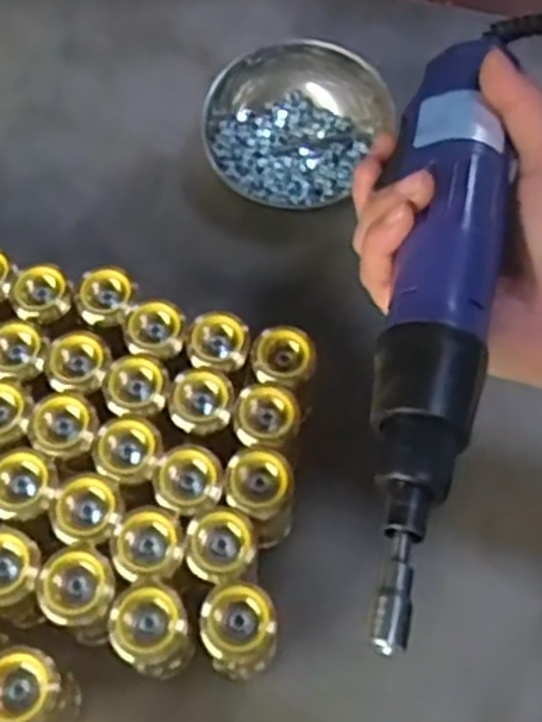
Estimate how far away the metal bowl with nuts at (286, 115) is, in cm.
52.9
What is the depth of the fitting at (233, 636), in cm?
37.3
